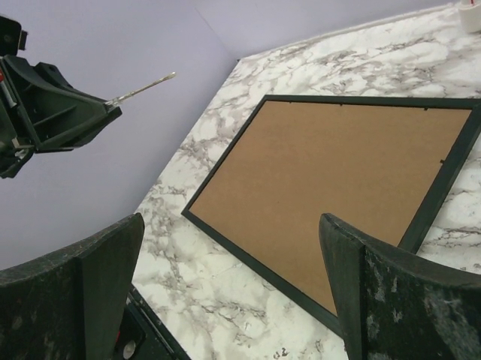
Camera distance of the backing board near (x=376, y=163)? Answer: 16.1 in
Does the backing board near (x=376, y=163) appear on the left or right relative to the tool tip? Answer: right
